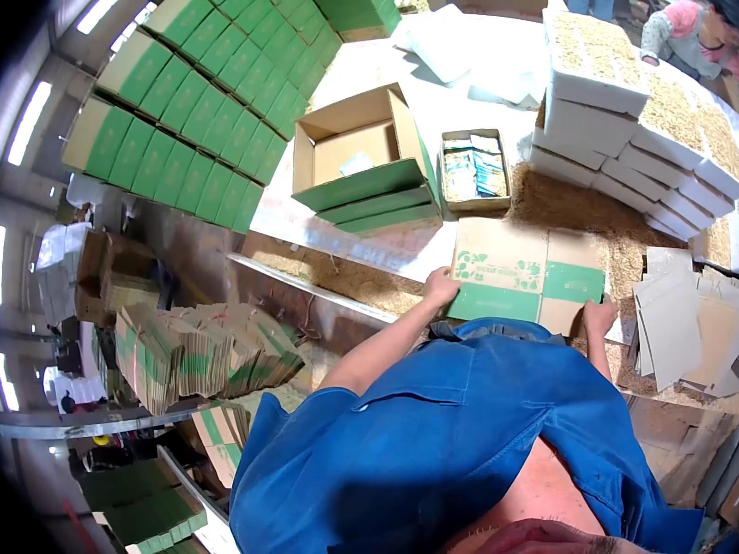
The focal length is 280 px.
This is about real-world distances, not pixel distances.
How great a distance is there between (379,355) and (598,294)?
59.1 cm

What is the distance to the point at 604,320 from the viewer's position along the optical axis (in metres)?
0.454

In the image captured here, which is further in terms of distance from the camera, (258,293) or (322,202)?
(258,293)

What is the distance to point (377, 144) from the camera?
0.558 metres

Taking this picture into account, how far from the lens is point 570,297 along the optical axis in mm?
590

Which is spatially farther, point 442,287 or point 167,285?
point 167,285

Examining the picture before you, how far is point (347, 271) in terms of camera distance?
3.283 ft

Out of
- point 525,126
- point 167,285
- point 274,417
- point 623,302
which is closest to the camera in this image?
point 274,417

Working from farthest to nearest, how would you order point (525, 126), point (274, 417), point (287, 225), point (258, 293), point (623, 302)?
point (258, 293) → point (287, 225) → point (525, 126) → point (623, 302) → point (274, 417)

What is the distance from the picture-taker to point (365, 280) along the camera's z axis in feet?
3.097

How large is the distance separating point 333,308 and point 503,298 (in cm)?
113.1

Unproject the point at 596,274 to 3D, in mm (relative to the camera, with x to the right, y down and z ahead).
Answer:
(585, -5, 564)

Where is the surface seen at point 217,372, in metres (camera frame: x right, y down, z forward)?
(-0.694, 0.426, 1.095)

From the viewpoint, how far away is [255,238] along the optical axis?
3.903ft

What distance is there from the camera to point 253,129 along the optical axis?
841 millimetres

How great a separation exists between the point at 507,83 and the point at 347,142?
564 mm

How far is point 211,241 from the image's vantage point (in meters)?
2.115

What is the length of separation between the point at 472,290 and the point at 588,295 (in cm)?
32.3

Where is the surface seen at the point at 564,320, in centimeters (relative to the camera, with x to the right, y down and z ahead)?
(48.6, 11.3, 58.5)

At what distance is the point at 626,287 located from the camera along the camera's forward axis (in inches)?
20.26

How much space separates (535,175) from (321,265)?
2.532 feet

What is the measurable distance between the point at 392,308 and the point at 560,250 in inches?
20.58

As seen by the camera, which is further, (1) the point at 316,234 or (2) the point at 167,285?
(2) the point at 167,285
